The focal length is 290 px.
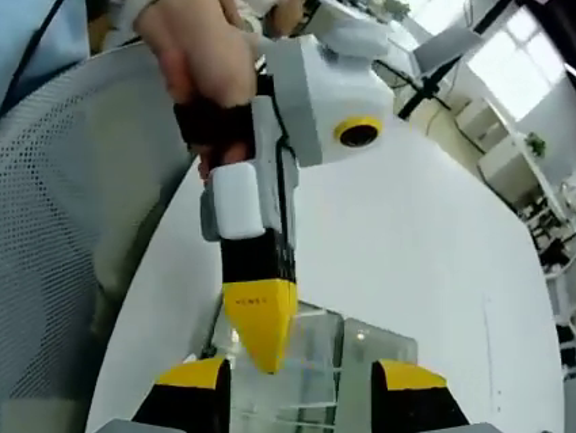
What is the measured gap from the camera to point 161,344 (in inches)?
8.49

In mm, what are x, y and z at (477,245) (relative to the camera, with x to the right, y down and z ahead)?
(444, 61, 565)

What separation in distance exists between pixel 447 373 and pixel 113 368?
41.9 centimetres

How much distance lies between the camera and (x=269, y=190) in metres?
0.124

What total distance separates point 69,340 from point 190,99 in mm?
235

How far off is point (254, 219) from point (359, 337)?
21.3 cm

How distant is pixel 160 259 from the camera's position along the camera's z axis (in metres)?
0.257

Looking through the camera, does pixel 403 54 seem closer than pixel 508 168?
Yes

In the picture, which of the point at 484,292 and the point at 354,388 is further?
the point at 484,292

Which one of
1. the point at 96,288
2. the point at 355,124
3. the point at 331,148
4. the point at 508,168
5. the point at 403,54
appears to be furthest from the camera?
the point at 508,168

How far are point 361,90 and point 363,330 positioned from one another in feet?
0.764

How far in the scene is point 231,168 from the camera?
0.118 metres

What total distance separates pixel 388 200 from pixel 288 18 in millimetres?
1160

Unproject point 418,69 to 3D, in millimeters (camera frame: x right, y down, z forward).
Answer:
(380, -445, 713)

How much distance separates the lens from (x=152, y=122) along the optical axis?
0.252m

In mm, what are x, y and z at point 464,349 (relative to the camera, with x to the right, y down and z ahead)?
(286, 214, 365)

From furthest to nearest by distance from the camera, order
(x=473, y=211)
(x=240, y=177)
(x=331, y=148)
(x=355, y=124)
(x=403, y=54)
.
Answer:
(x=403, y=54)
(x=473, y=211)
(x=331, y=148)
(x=355, y=124)
(x=240, y=177)

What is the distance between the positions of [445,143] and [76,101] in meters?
3.732

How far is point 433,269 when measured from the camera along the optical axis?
0.432 meters

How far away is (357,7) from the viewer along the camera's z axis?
2.024 m

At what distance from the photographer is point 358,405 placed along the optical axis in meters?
0.228

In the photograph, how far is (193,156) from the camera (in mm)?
342

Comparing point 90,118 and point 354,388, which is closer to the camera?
point 90,118
